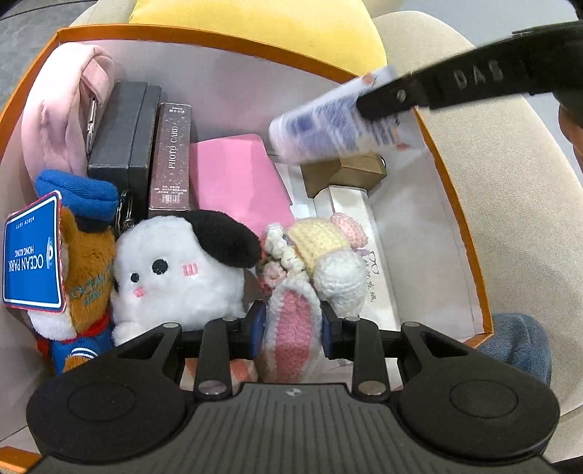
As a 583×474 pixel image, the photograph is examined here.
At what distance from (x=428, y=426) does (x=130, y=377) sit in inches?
3.02

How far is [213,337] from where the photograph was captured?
0.294 ft

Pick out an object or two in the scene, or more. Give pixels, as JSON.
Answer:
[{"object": "blurred white-and-blue packet", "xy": [328, 131]}, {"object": "orange box", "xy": [465, 236]}]

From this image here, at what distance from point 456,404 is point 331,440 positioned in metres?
0.032

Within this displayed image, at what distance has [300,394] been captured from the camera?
0.206ft

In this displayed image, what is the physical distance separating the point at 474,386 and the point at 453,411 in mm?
13

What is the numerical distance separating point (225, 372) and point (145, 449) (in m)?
0.035

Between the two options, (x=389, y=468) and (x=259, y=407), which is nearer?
(x=389, y=468)

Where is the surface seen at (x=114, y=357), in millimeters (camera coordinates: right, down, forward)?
(-56, 35, 66)

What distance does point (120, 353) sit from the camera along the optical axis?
7.1cm

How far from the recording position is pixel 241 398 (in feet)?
0.198

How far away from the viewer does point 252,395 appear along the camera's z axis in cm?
6.2

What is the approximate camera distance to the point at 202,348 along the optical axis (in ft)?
0.268

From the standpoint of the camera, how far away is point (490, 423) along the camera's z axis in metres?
0.039

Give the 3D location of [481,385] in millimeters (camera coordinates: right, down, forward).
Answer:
(51, 38, 53)

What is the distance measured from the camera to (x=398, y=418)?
0.170 feet
